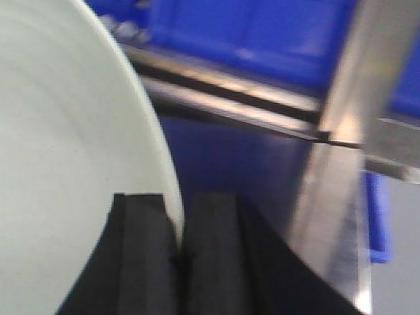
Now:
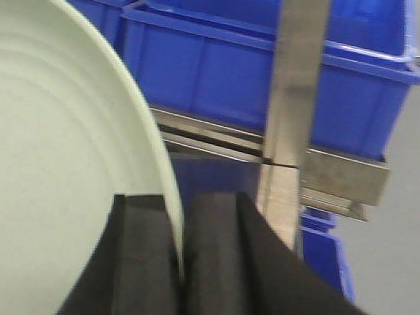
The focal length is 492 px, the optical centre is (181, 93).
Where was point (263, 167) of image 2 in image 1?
[316, 146]
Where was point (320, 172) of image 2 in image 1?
[381, 139]
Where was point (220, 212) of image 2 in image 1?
on the gripper
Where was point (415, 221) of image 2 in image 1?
out of view
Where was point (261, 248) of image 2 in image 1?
on the gripper
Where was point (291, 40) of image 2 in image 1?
[378, 12]
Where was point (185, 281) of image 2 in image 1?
on the gripper
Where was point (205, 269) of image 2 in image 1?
on the gripper
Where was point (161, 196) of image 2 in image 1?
on the gripper
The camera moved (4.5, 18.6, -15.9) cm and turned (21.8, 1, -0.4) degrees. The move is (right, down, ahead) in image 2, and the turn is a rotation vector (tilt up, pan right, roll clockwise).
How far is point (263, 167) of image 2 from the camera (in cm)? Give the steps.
In image 1: (316, 146)
Lens distortion: small
Corrected for the turn = (316, 146) rotated by (-21.8, -1, 0.4) degrees = (322, 354)
Parallax in y = 354 - 167 = 187 px
Pixels from centre = 354 - 93 = 261 px
Depth = (focal length × move down - pixels from centre × move ahead) / parallax = (492 × 18.6 - 261 × (-15.9)) / 187 = (9151.2 - (-4149.9)) / 187 = 13301.1 / 187 = 71.1 cm
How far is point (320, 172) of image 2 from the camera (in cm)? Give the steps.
In image 1: (381, 139)
Lens distortion: small
Corrected for the turn = (381, 139) rotated by (-21.8, -1, 0.4) degrees = (393, 346)
Parallax in y = 346 - 172 = 174 px
Pixels from centre = 346 - 93 = 253 px
Depth = (focal length × move down - pixels from centre × move ahead) / parallax = (492 × 18.6 - 253 × (-15.9)) / 174 = (9151.2 - (-4022.7)) / 174 = 13173.9 / 174 = 75.7 cm
